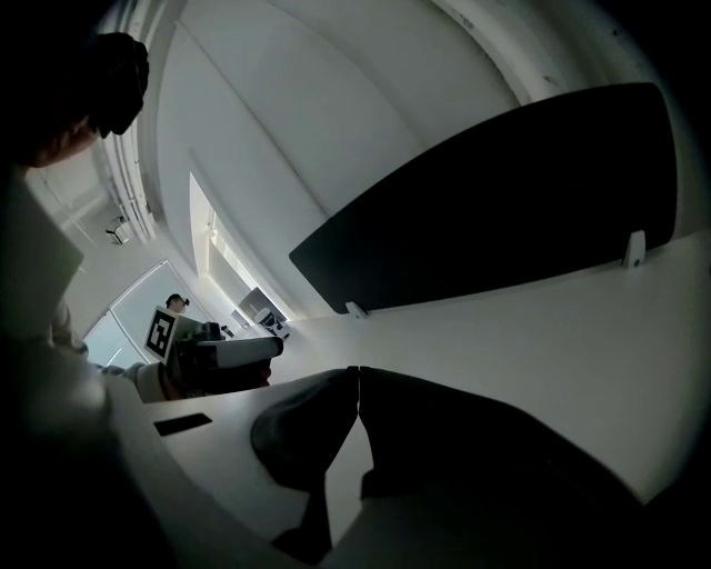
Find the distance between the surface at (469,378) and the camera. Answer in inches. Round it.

About 8 in.

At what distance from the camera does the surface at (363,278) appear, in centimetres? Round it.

About 37 cm.

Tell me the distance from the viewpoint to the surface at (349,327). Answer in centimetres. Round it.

About 48 cm.

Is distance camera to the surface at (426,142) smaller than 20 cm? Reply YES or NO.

NO.

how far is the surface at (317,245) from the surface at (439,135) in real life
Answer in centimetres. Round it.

About 34 cm.

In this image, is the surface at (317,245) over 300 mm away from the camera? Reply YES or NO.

YES.

